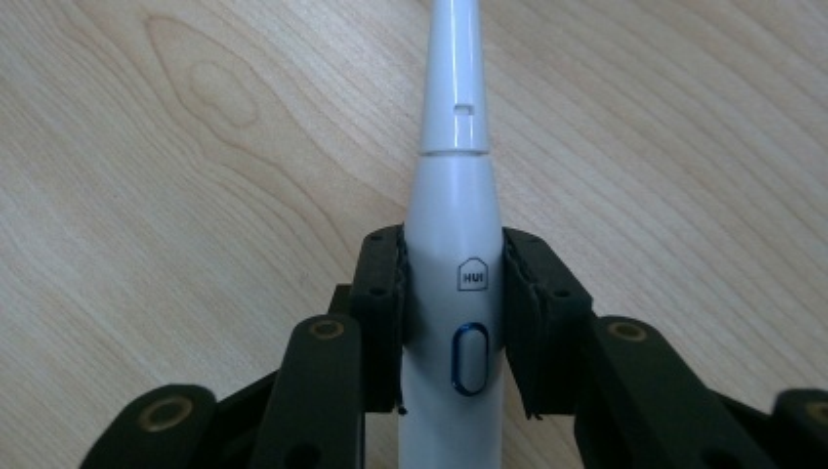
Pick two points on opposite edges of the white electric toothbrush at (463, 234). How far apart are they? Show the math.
Physical size ~ 2.0 cm
Opposite edges: (405, 234), (500, 235)
Apparent size = sqrt((500 - 405)**2 + (235 - 234)**2) = 95 px
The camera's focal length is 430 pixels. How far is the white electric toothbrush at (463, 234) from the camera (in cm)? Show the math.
Depth = focal length * physical size / apparent size = 430 * 2.0 / 95 = 9.1 cm
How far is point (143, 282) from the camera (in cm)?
12.6
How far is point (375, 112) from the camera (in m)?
0.124
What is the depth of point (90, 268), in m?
0.126
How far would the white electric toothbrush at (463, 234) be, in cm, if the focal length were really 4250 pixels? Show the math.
Depth = focal length * physical size / apparent size = 4250 * 2.0 / 95 = 89.5 cm
